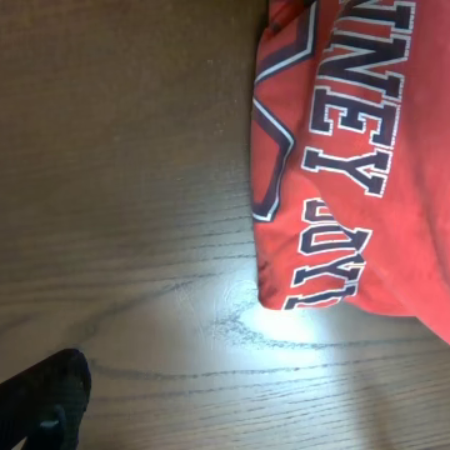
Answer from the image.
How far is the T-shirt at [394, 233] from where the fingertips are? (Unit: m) 0.122 metres
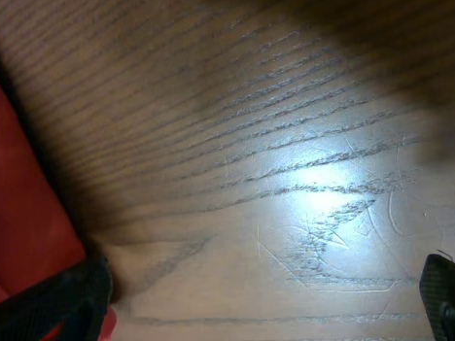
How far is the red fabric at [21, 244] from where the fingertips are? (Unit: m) 0.129 metres
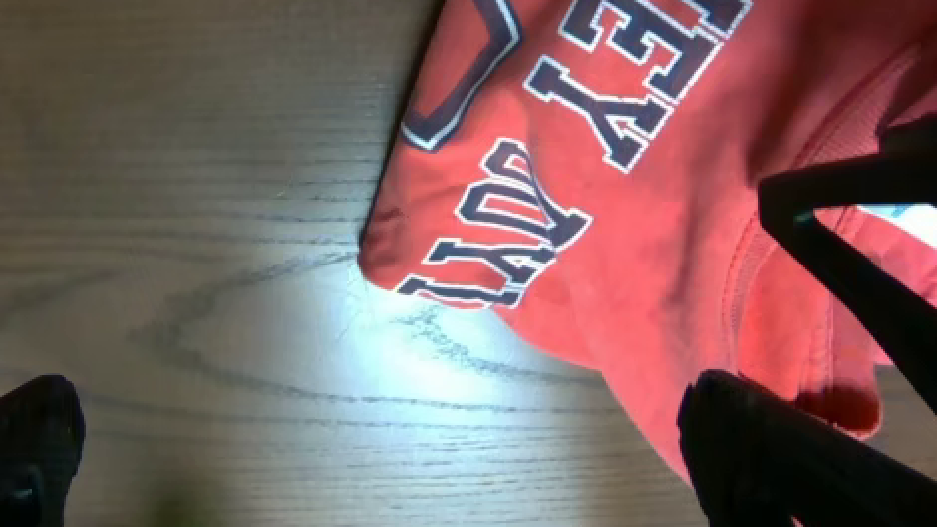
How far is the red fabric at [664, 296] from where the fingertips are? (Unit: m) 0.159 metres
